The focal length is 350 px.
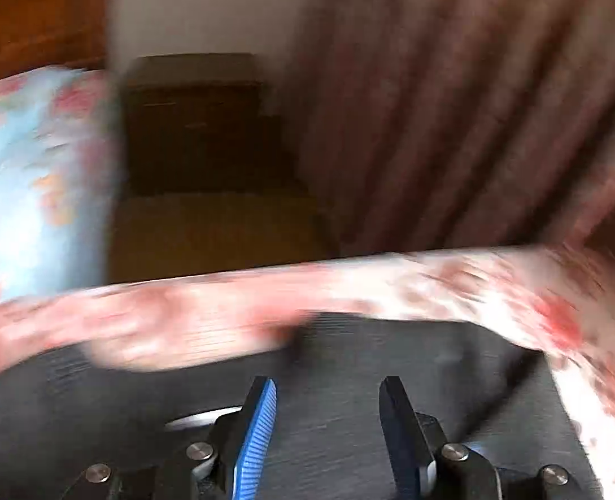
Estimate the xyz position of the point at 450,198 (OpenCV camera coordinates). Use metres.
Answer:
(0.240, -0.093, 0.551)

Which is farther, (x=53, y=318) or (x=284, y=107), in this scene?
(x=284, y=107)

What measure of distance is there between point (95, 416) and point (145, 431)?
23 millimetres

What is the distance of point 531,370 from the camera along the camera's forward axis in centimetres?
15.3

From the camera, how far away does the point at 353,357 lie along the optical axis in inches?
5.68

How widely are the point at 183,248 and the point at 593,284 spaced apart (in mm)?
911

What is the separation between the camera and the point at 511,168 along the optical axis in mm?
405

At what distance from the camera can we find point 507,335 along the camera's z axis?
169 millimetres

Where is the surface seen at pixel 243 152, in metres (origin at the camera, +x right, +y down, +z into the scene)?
(-0.224, -0.342, 1.172)

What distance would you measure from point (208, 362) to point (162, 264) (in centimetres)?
81.4

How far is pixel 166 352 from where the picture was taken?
130mm

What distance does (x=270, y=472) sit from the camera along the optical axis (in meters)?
0.104

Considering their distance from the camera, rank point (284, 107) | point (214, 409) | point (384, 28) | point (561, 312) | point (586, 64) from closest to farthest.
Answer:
point (214, 409) < point (561, 312) < point (586, 64) < point (384, 28) < point (284, 107)

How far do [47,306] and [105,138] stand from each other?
0.931 metres

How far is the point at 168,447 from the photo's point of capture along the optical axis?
0.340 feet

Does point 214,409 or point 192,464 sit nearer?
point 192,464

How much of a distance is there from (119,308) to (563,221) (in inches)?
16.76

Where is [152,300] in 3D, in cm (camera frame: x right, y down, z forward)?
(-7.1, 2.1, 14.6)

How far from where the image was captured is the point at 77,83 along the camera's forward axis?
2.648 ft

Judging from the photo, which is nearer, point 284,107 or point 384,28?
point 384,28

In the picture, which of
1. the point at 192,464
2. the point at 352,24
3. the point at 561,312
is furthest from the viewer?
the point at 352,24

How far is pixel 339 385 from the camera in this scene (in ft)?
0.440

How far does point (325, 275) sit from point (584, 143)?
0.339 m
